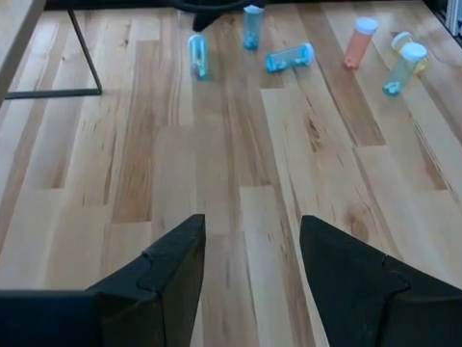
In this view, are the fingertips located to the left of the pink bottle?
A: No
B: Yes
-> B
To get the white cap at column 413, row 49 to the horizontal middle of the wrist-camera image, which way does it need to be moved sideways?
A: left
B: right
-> A
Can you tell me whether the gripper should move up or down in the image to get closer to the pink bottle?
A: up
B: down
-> A
